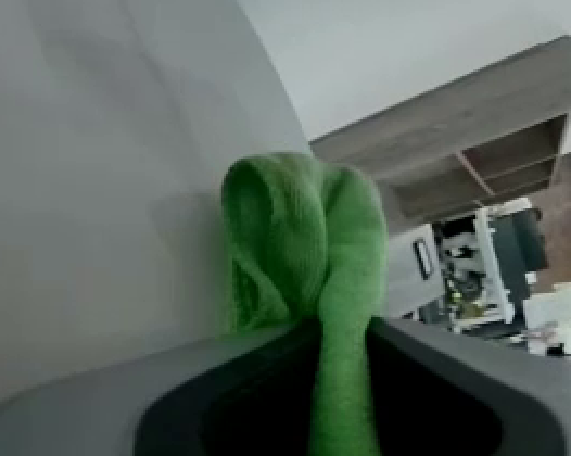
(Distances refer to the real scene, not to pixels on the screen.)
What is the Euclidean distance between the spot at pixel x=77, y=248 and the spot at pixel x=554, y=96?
Roughly 62.1cm in a straight line.

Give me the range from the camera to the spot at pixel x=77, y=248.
8.2cm from the camera.

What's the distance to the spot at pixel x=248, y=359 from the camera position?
It's about 9.3cm away.

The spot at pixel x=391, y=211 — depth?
Somewhere near 111.6cm.

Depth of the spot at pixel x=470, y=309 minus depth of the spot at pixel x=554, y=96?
The spot at pixel x=470, y=309 sits 257.9cm further back.

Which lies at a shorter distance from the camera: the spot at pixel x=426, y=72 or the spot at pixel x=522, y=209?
Looks like the spot at pixel x=426, y=72.

